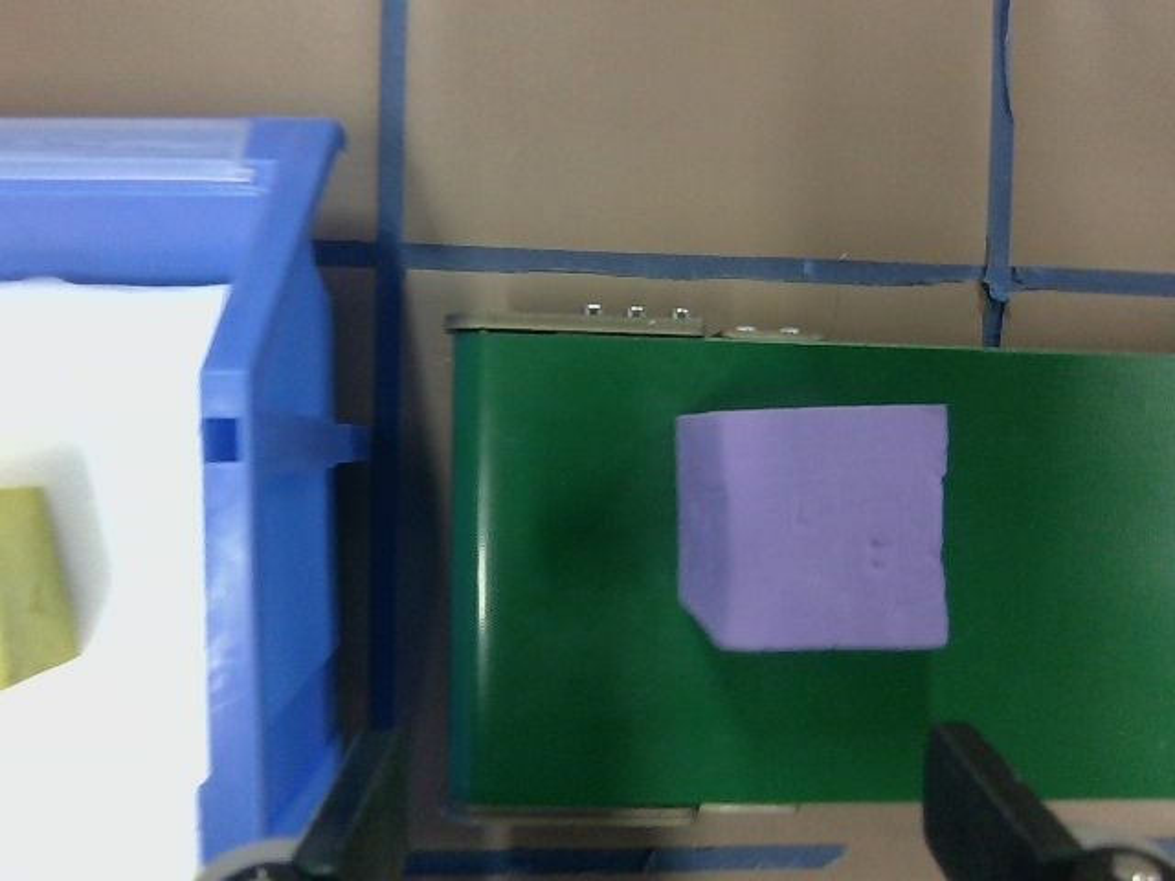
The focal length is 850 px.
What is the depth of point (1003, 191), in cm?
34.2
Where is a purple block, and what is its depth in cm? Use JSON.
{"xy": [814, 527], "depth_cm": 22.7}
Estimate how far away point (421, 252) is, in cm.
33.0
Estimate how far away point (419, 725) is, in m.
0.331
